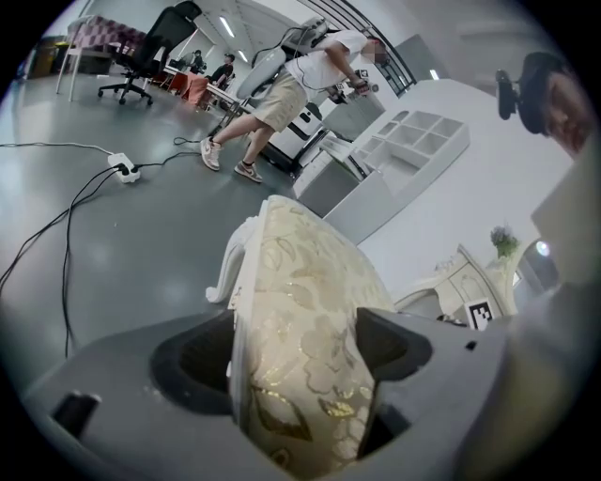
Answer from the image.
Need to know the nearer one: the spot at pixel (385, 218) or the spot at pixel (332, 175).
spot at pixel (385, 218)
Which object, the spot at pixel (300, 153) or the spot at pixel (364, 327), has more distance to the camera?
spot at pixel (300, 153)
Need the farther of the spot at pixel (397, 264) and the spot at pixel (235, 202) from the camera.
spot at pixel (397, 264)
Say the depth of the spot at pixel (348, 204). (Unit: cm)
110.1
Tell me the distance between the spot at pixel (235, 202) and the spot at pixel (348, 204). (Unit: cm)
85.8
